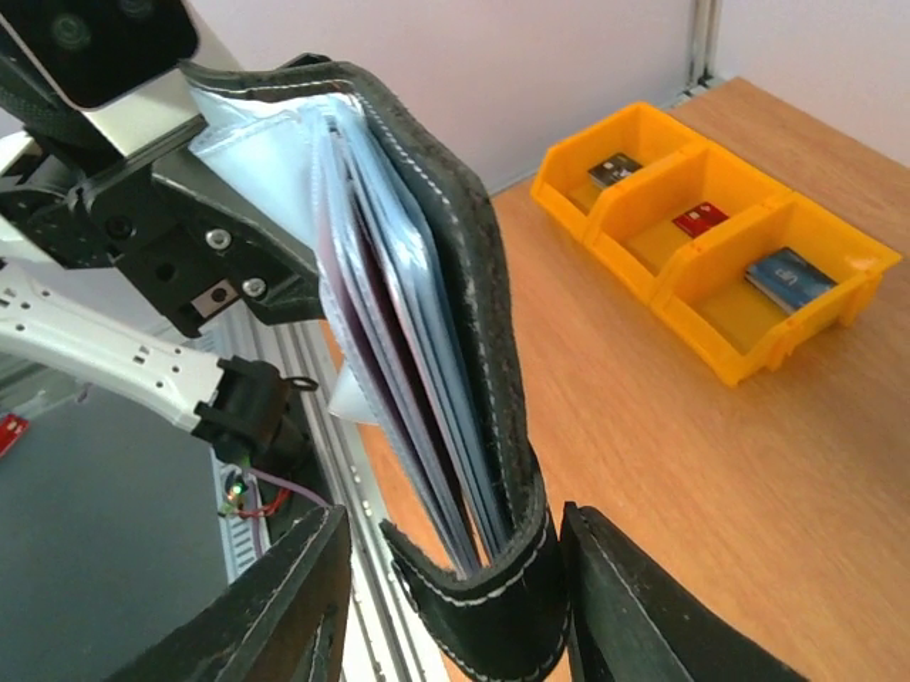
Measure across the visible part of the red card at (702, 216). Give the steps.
Actual size ≈ 5.0 cm
Opposite edges: (683, 229), (717, 208)
Size in the image = √((717 − 683)² + (229 − 208)²) = 40 px
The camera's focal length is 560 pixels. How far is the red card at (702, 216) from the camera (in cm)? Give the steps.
Depth = focal length × actual size ÷ size in the image = 560 × 5.0 ÷ 40 = 70.0 cm
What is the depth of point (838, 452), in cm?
48.2
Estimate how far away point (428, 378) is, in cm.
7.9
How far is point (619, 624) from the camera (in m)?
0.06
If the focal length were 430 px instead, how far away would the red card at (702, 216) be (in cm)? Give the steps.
Depth = focal length × actual size ÷ size in the image = 430 × 5.0 ÷ 40 = 53.8 cm
